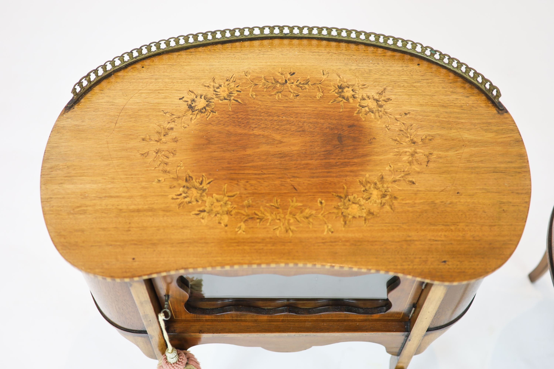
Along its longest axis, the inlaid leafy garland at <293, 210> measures 34 cm.
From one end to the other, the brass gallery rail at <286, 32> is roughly 55 cm.
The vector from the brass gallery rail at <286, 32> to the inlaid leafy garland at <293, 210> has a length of 28 cm.
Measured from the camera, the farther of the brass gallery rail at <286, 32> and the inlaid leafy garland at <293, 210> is the brass gallery rail.
